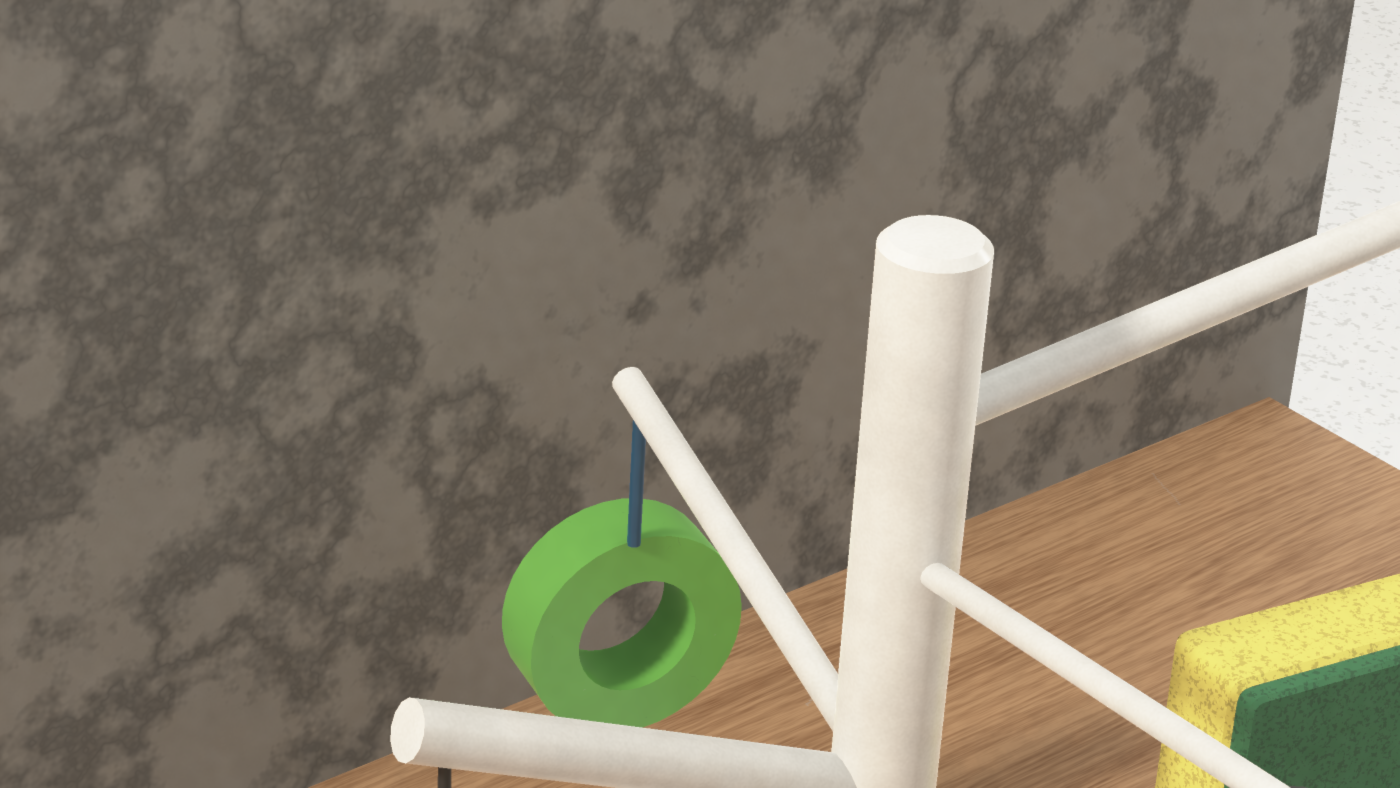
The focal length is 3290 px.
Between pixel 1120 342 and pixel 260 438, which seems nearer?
pixel 1120 342

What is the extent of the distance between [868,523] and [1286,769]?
122mm

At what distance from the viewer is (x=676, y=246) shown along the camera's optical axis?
944 mm

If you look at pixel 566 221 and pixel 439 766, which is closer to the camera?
pixel 439 766

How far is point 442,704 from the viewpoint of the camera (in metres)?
0.64

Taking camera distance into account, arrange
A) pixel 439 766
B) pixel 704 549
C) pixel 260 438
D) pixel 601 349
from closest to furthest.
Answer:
1. pixel 439 766
2. pixel 704 549
3. pixel 260 438
4. pixel 601 349

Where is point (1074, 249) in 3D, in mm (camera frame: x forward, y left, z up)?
(1063, -121, 47)

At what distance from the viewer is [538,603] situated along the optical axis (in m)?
0.81

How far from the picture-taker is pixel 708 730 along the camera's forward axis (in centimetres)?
97.6

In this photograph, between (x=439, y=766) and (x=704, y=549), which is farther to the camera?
(x=704, y=549)

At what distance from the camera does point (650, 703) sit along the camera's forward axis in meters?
0.83

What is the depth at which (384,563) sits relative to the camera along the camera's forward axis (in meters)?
0.92

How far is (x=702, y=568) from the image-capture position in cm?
82.0

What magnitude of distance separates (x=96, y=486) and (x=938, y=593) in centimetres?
27.4

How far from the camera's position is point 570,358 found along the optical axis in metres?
0.94

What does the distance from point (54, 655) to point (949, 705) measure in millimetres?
280

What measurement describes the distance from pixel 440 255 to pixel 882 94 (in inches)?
6.27

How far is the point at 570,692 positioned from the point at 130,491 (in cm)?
12.9

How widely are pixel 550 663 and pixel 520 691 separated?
0.560ft

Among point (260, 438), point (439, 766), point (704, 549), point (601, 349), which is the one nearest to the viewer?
point (439, 766)

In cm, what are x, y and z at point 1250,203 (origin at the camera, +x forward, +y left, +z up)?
(111.4, -18.7, 6.5)

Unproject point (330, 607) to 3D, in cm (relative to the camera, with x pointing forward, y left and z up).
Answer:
(91.7, 10.3, -6.0)

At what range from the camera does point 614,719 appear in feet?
2.73
